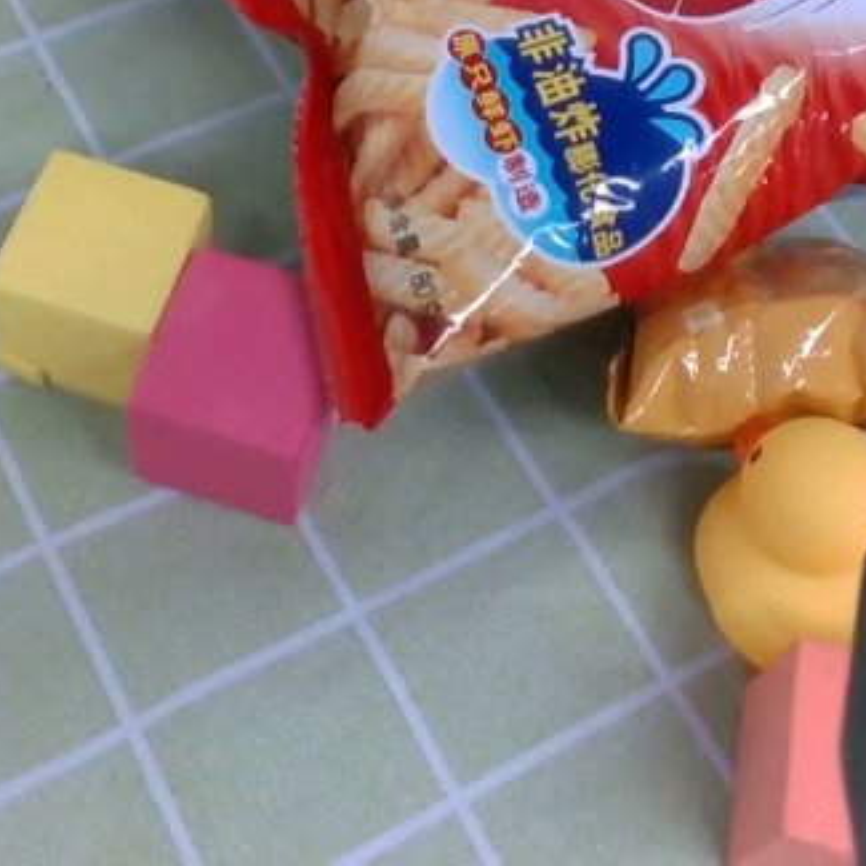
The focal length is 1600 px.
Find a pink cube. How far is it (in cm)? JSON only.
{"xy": [225, 382], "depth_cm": 31.2}
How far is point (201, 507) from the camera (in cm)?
33.7
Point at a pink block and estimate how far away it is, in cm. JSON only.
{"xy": [795, 760], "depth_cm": 28.8}
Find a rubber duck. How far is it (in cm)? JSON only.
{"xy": [795, 550], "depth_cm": 31.3}
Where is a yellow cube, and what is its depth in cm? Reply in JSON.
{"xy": [91, 270], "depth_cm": 32.3}
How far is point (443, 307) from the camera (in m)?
0.310
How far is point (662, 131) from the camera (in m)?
0.318
